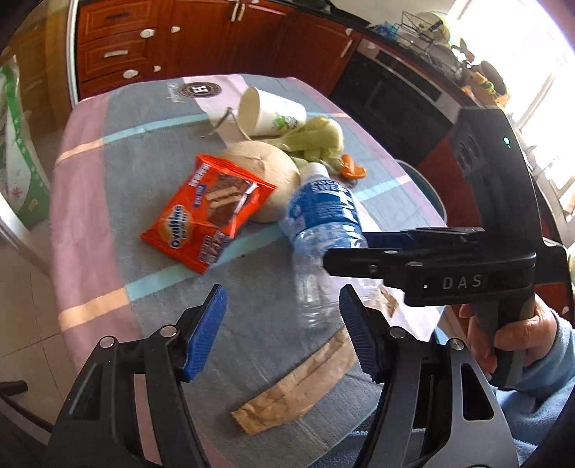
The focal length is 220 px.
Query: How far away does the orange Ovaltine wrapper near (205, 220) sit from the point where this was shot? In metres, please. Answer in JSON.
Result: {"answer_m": 0.159}
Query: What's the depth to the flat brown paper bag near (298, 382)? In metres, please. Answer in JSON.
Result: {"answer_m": 0.147}
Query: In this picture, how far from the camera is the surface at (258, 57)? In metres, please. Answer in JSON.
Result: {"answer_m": 1.079}
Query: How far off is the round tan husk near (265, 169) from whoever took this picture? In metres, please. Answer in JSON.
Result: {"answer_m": 0.196}
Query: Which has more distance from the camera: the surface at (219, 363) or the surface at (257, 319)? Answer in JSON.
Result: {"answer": "surface at (257, 319)"}
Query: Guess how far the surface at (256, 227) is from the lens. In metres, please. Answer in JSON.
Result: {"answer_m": 0.215}
